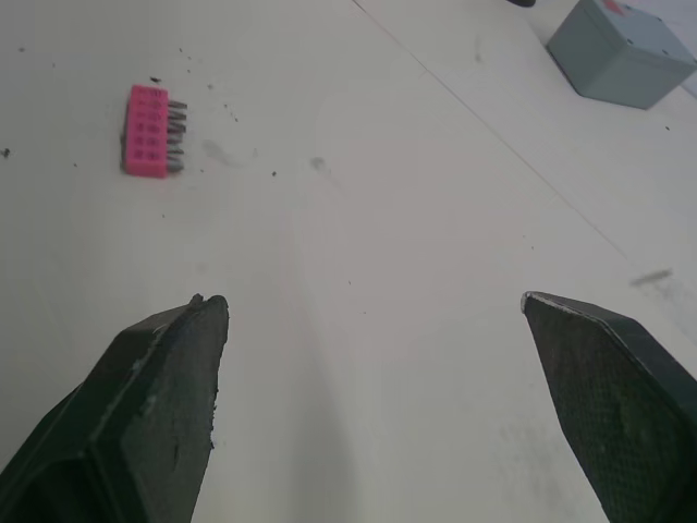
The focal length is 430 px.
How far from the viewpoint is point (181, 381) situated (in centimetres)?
7.0

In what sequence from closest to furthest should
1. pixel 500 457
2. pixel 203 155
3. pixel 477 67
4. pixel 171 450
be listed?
pixel 171 450, pixel 500 457, pixel 203 155, pixel 477 67

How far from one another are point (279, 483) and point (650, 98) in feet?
1.60

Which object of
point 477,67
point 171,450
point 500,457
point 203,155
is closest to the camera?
point 171,450

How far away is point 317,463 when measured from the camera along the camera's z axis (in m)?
0.14

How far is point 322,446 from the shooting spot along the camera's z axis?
0.15 m

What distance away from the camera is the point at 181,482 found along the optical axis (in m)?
0.07

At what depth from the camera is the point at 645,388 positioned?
0.200ft

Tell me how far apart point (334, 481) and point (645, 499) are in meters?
0.10

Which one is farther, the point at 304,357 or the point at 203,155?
the point at 203,155

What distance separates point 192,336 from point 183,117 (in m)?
0.15

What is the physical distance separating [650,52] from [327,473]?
0.44 m

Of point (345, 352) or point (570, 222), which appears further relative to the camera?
point (570, 222)

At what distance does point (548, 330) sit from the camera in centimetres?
8.9

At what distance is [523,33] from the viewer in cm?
41.0

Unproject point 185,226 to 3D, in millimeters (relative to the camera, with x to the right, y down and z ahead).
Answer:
(-66, -15, 175)

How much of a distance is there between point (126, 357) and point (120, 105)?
16.7 centimetres

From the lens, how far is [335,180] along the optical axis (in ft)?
0.72

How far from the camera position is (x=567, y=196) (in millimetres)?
292

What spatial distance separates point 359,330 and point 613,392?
117mm

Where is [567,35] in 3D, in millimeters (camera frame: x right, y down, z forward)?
(204, -210, 393)

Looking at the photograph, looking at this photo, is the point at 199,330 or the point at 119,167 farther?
the point at 119,167

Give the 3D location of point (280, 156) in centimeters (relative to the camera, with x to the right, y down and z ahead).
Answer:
(-3.4, -5.2, 21.3)
